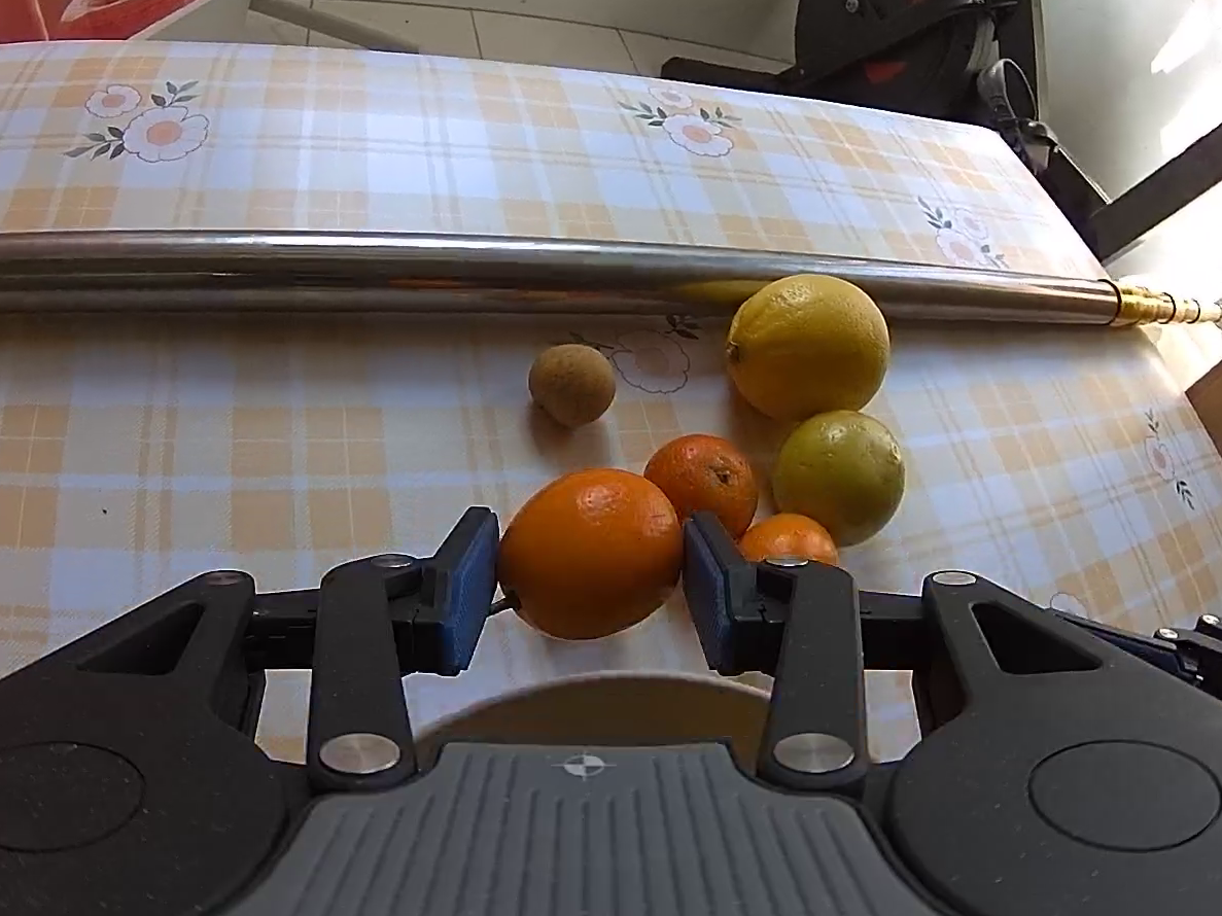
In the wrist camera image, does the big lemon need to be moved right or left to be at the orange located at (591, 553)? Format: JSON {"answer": "left"}
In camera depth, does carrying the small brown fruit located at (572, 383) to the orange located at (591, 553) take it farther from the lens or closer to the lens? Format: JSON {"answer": "closer"}
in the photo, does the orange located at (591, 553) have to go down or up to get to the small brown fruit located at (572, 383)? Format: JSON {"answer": "up"}
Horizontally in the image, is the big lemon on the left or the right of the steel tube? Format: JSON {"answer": "right"}
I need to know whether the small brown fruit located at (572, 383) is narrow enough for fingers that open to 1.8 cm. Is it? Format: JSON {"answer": false}
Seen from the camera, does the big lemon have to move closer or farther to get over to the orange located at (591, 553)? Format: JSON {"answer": "closer"}
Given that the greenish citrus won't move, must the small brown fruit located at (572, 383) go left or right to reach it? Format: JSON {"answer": "right"}
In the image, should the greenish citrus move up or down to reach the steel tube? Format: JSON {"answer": "up"}
